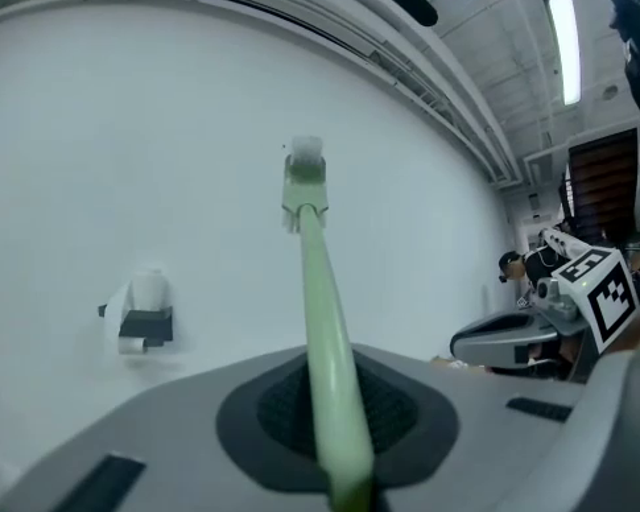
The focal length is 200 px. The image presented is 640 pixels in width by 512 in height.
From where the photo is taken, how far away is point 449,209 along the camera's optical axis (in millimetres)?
1326

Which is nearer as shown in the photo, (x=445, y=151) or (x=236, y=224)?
(x=236, y=224)

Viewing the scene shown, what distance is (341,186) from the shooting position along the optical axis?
78.7 centimetres

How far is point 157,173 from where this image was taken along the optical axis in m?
0.456

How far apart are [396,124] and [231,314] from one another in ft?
4.581

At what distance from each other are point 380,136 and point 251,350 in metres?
1.180

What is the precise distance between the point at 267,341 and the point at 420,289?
0.826 metres

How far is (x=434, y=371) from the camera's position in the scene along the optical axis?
0.070 m

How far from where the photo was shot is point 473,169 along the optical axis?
1.921m

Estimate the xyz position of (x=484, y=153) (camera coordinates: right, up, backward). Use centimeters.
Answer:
(200.0, 123.7, -180.8)

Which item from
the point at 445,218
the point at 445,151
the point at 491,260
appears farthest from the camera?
the point at 491,260

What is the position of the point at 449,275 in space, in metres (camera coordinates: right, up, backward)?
(0.880, -0.137, -1.207)

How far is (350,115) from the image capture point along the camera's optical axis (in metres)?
0.878

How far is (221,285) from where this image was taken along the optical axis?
0.531m

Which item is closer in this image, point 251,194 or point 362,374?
point 362,374

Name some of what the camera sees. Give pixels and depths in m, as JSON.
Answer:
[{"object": "handle", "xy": [330, 346], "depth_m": 0.092}]

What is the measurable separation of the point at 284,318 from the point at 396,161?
1009mm

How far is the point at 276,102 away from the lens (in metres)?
0.670
